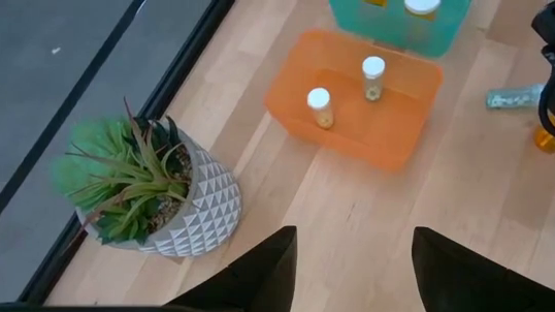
If the image is read out row by row starting from the top, is the round white cap at (319, 94) reached before the potted plant at (154, 194)?
Yes.
Ranking the objects by how close they appear to the image's bottom edge, closest first, does the potted plant at (154, 194) rank above the round white cap at (319, 94)?
Yes.
Measuring horizontal pixel position from the image's left edge, is the round white cap at (319, 94) nearer to that edge than the potted plant at (154, 194)?
No.
